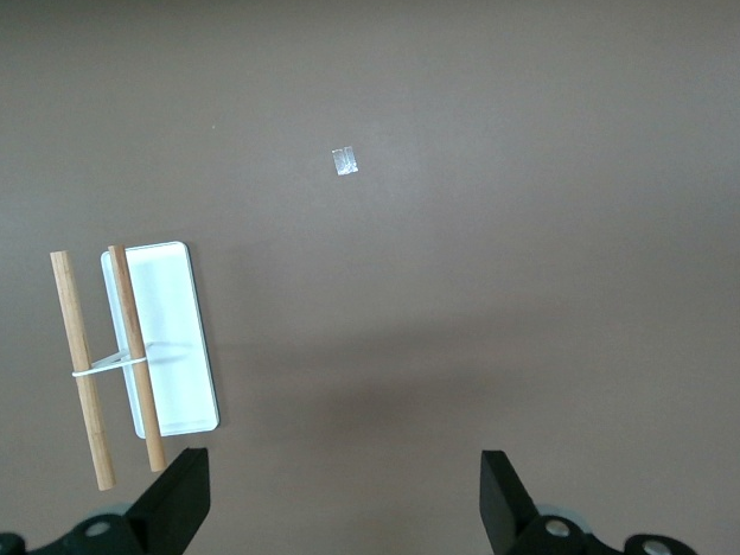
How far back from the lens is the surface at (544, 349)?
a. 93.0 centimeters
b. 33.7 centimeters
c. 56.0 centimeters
c
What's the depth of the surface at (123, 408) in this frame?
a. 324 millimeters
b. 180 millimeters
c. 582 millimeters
c
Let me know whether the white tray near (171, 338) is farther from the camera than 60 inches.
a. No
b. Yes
a
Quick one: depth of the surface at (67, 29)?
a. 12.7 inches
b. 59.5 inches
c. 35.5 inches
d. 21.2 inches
d
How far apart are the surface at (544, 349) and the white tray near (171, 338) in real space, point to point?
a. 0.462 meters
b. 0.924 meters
a
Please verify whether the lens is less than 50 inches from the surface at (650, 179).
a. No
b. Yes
b
